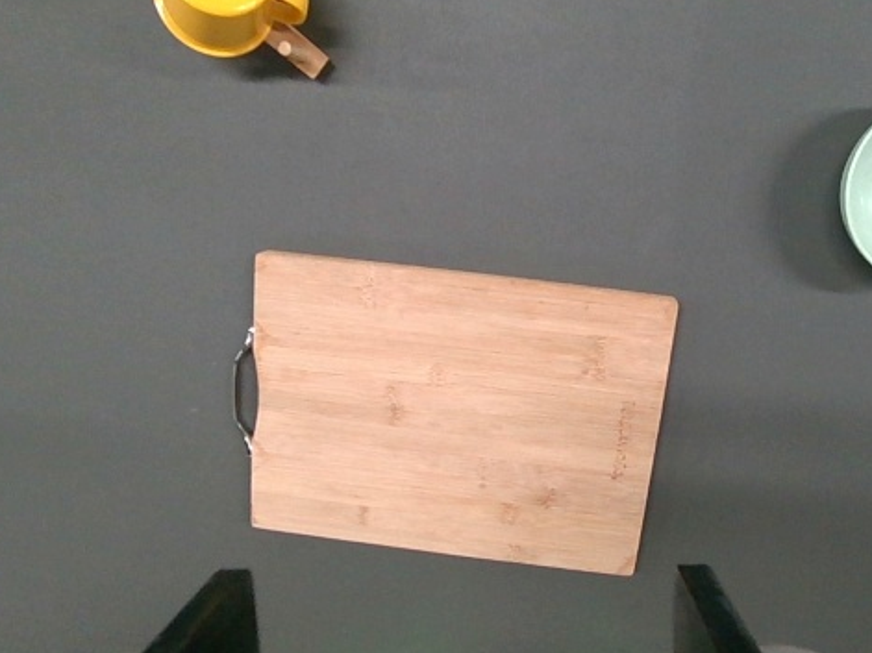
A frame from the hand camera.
### Tell me the distance from the viewpoint to the wooden cutting board. Answer in cm. Just the number.
57.8

### Planning a pinch grasp: is the wooden cutting board narrower than the 80 centimetres finger gap?
Yes.

